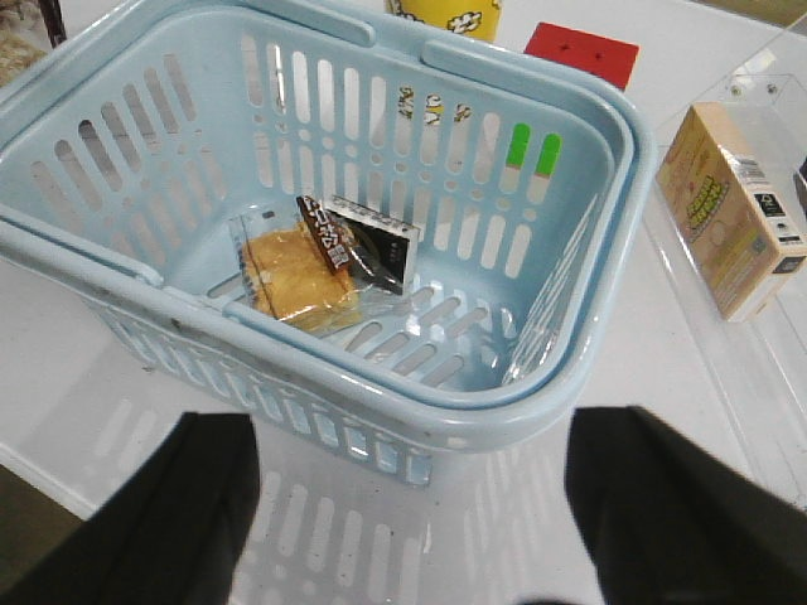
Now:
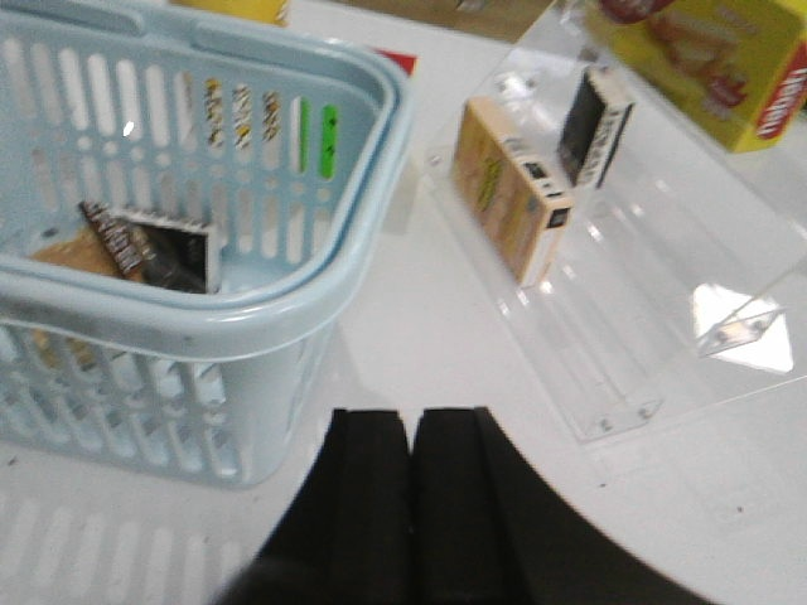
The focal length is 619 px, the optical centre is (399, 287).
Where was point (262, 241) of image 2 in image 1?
[459, 243]
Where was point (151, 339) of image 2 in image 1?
[396, 426]
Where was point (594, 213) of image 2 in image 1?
out of view
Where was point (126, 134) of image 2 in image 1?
[344, 132]
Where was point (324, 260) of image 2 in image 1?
[556, 366]
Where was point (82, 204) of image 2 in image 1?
[302, 198]
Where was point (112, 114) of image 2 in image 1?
[333, 113]
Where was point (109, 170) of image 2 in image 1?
[323, 161]
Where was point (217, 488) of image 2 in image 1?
[403, 484]
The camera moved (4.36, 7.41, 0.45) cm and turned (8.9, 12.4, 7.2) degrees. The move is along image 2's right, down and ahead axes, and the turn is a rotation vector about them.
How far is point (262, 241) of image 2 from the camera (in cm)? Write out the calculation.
Same point in image 1: (459, 243)
Lens distortion: small
Corrected for the turn = (459, 243) rotated by (-8.9, -12.4, -7.2) degrees = (325, 341)
Disparity in y = 341 - 241 = 100 px
Pixels from centre = 341 - 287 = 54 px
Depth = (focal length * move down - pixels from centre * move ahead) / disparity = (619 * 7.41 - 54 * 0.45) / 100 = (4586.79 - 24.3) / 100 = 4562.49 / 100 = 45.6 cm
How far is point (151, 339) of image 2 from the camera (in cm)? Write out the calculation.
Same point in image 1: (396, 426)
Lens distortion: small
Corrected for the turn = (396, 426) rotated by (-8.9, -12.4, -7.2) degrees = (282, 544)
Disparity in y = 544 - 339 = 205 px
Pixels from centre = 544 - 287 = 257 px
Depth = (focal length * move down - pixels from centre * move ahead) / disparity = (619 * 7.41 - 257 * 0.45) / 205 = (4586.79 - 115.65) / 205 = 4471.14 / 205 = 21.8 cm
